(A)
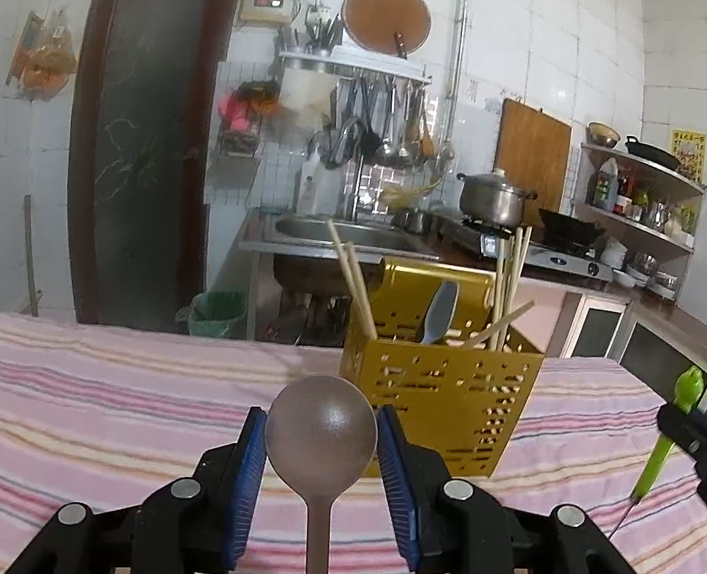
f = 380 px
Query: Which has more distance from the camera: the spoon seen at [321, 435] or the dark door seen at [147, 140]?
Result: The dark door
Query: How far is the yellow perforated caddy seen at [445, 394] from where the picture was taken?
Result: 0.3 metres
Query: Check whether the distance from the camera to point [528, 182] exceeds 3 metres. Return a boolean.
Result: False
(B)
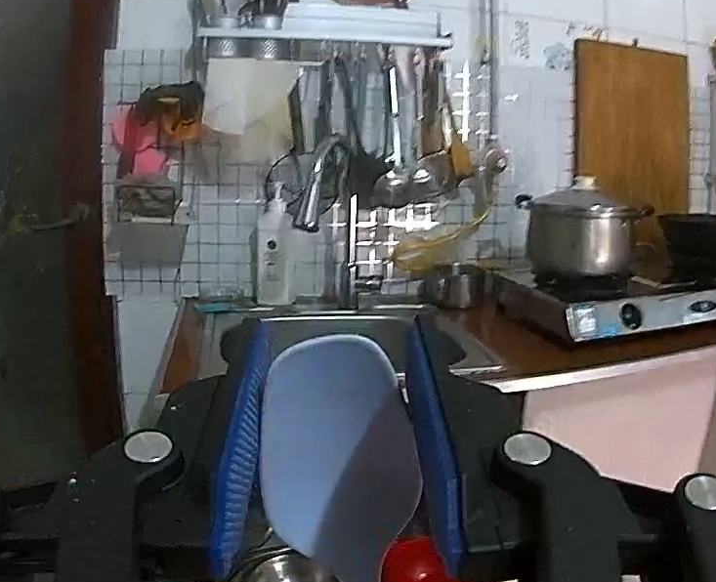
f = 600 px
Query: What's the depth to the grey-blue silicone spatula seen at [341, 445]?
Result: 0.1 metres
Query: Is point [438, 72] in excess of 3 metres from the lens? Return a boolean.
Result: False
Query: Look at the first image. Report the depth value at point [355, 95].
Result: 1.4 metres
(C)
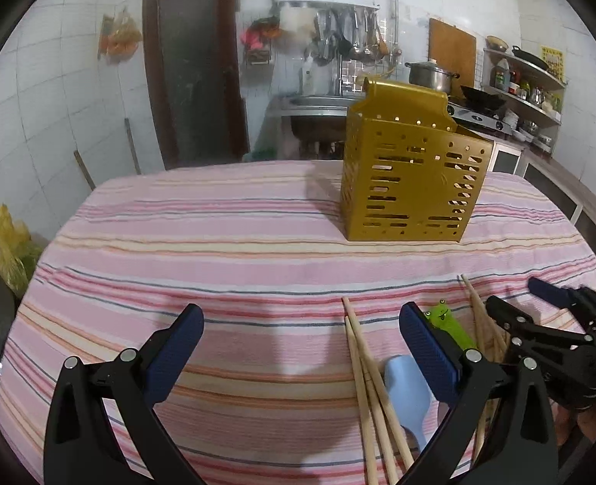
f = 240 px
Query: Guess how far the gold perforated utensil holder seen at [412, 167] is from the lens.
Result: 0.2 metres
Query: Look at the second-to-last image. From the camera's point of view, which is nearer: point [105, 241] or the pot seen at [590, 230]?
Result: The pot seen at [590, 230]
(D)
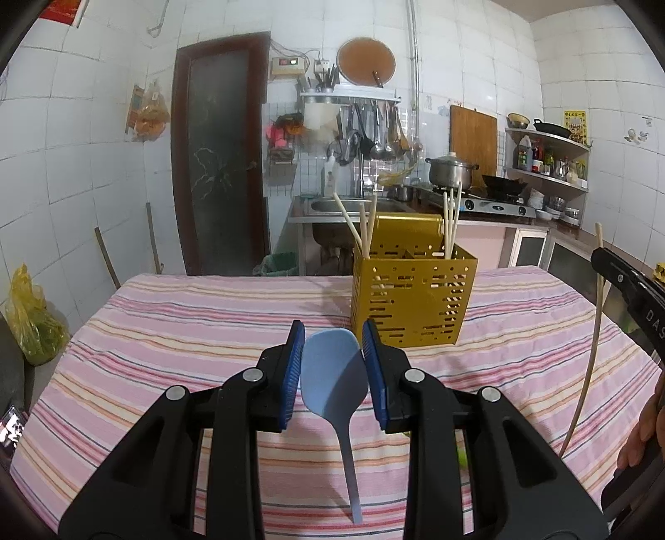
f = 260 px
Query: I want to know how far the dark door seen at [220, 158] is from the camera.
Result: 1.4 metres
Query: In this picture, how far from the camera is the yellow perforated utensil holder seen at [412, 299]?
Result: 0.3 metres
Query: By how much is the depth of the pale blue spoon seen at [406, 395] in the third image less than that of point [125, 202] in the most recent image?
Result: 1.0 metres
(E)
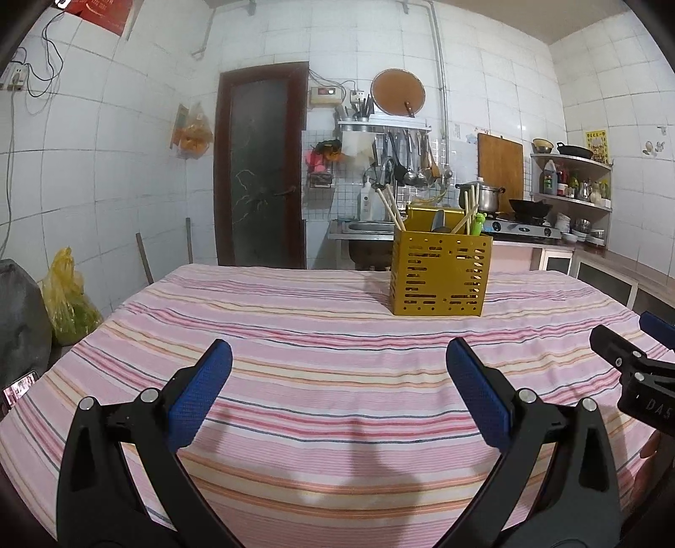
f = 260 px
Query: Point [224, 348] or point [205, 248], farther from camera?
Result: Point [205, 248]
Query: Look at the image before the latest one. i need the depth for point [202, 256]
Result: 1.7 metres
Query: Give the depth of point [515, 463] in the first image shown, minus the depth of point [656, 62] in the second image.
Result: -1.2 metres
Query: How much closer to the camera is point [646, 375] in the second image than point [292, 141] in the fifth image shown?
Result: 0.4 metres
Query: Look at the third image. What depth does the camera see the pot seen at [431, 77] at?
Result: 0.8 metres
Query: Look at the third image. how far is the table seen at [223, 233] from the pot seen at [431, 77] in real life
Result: 1.3 metres
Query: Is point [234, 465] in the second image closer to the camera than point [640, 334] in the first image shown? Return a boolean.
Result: True
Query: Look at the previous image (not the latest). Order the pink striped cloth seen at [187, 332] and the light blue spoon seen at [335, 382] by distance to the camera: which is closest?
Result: The light blue spoon
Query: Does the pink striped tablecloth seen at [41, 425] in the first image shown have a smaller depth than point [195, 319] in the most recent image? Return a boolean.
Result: True
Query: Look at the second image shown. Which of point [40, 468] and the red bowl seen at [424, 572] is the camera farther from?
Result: Point [40, 468]
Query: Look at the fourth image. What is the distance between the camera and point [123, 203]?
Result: 1.1 metres
